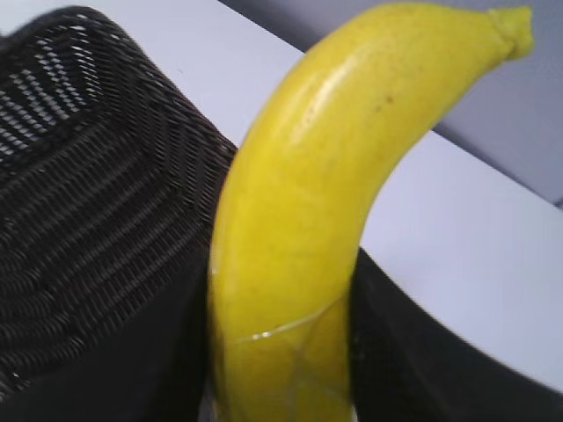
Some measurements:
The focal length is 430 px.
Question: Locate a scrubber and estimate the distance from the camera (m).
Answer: not in frame

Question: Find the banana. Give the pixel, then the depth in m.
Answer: (307, 220), 0.083 m

